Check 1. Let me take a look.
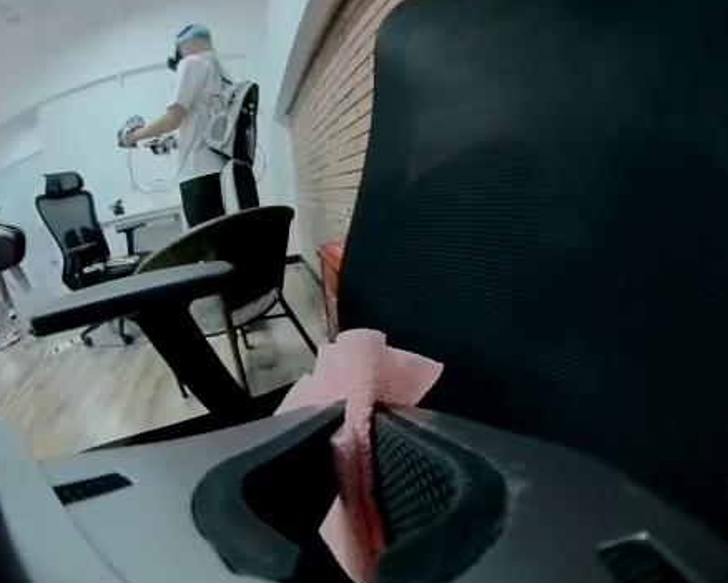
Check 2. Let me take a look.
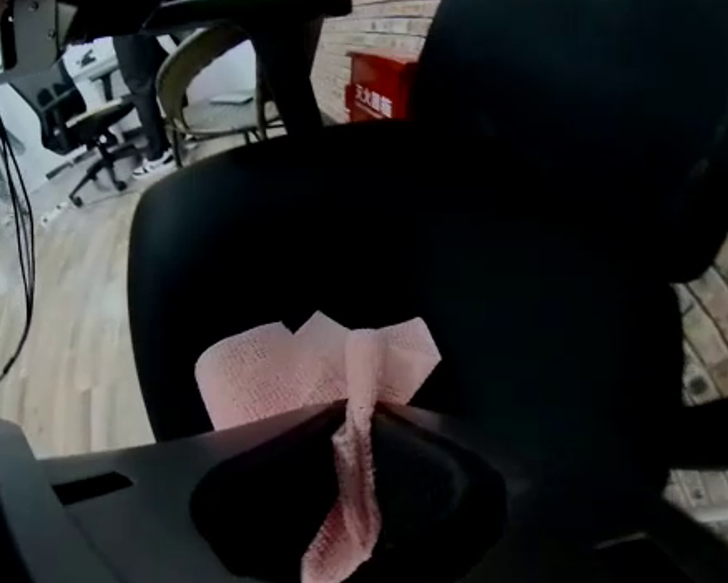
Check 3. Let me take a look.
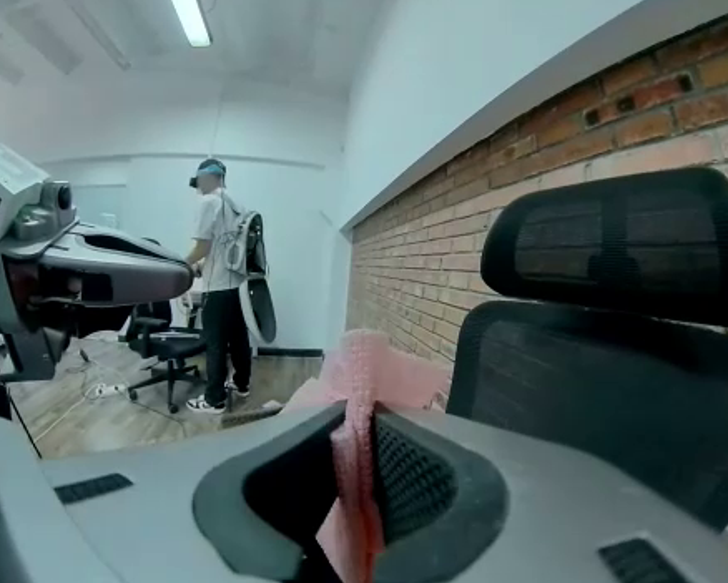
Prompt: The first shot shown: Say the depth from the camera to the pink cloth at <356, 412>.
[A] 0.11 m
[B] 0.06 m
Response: A

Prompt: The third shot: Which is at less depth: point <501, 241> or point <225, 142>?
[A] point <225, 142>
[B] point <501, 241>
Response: B

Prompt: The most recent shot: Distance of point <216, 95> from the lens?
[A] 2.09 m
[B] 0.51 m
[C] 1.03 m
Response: A

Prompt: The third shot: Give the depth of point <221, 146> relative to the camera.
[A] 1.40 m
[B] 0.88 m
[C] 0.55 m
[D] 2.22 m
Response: D

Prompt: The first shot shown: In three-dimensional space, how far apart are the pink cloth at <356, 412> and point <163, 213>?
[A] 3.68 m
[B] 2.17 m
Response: B

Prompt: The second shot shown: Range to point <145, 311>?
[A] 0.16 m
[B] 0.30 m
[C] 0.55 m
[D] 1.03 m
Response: A

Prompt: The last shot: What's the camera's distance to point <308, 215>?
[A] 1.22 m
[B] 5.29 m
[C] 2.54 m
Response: C

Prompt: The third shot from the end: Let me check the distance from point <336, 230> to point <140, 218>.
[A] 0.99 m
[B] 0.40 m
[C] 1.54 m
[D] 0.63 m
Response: C

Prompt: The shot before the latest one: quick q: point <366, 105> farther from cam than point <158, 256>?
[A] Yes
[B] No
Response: A

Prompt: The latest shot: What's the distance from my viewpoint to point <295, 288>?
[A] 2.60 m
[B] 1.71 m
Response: A

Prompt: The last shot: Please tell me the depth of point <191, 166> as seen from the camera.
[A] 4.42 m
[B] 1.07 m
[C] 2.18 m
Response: C

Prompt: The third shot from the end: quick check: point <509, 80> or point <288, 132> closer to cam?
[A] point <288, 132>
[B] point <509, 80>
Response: B

